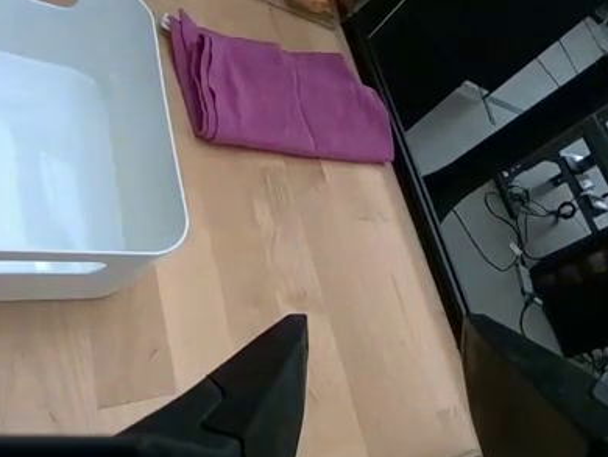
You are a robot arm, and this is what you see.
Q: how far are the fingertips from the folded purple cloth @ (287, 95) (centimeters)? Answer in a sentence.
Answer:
The folded purple cloth @ (287, 95) sits 42.5 centimeters from the gripper's fingertips.
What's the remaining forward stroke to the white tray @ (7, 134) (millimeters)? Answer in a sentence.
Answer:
Looking down the gripper's axis, the fingertips are behind the white tray @ (7, 134) by 229 millimeters.
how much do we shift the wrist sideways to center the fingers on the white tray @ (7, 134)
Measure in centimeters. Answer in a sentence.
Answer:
Lining my fingers up with the white tray @ (7, 134) takes a sideways move of 22.1 centimeters left.
